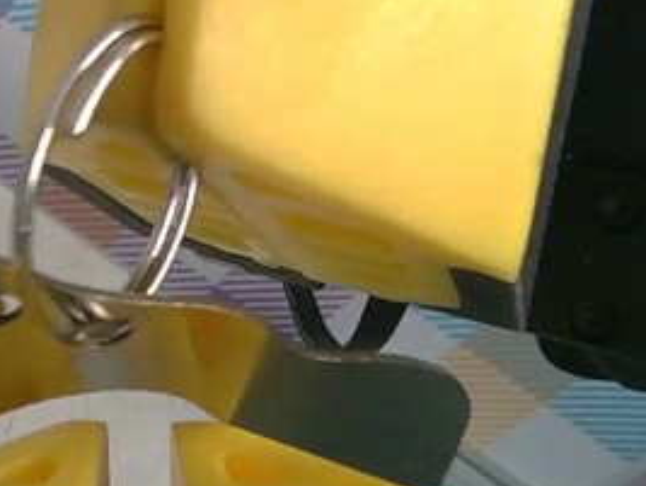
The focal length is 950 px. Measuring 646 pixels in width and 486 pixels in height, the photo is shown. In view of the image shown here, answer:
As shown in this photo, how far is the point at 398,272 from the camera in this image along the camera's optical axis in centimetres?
9.2

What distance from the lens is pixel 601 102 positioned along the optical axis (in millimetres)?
135

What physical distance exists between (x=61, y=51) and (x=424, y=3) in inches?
1.20

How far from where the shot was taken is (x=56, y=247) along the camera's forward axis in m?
0.670

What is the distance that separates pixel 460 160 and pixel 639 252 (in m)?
0.064

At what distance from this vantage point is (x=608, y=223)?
0.440 ft

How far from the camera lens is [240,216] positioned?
0.085 m

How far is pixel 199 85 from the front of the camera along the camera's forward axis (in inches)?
2.49

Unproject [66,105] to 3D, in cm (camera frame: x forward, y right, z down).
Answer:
(6.7, -1.9, -1.0)

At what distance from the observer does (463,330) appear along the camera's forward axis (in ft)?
2.597

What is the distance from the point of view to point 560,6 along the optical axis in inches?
3.06

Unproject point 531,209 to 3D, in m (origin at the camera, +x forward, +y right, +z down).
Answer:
(0.083, 0.017, -0.003)

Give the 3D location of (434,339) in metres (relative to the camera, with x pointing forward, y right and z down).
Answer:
(0.802, 0.084, 0.074)

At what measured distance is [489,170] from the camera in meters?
0.079

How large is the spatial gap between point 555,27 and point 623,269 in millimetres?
63

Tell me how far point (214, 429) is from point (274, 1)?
0.139 feet
